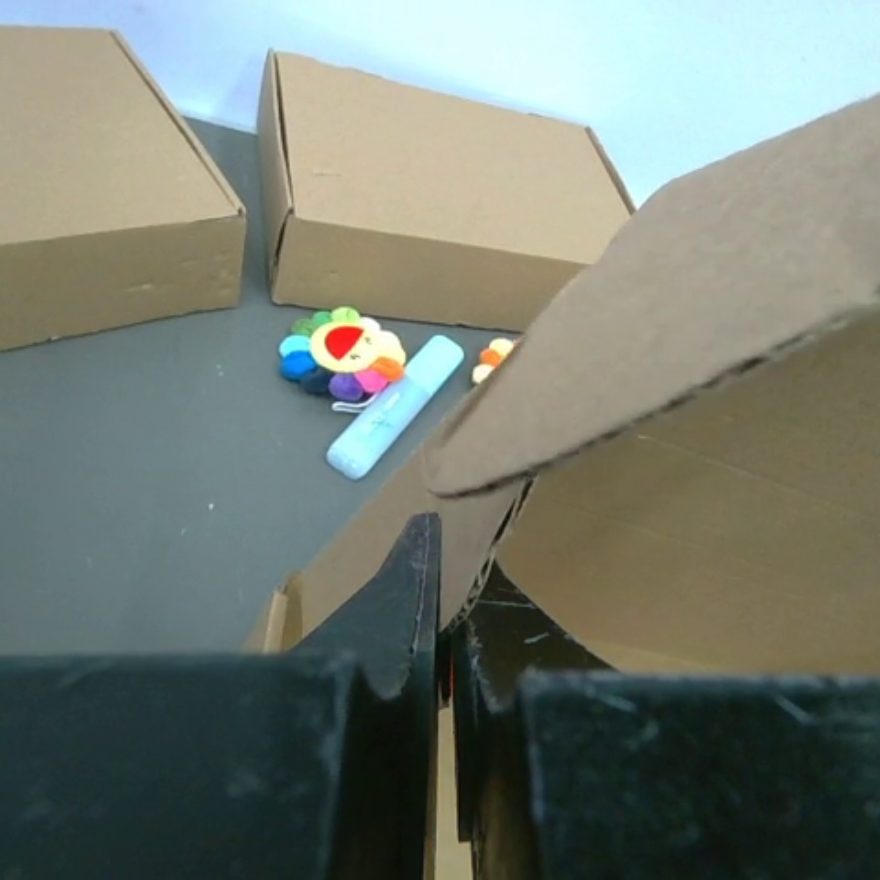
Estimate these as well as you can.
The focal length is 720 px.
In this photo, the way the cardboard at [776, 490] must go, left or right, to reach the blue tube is left.
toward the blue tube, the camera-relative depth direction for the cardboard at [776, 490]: farther
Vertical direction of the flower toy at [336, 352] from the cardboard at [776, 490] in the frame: up
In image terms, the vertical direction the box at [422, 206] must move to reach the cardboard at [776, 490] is down.
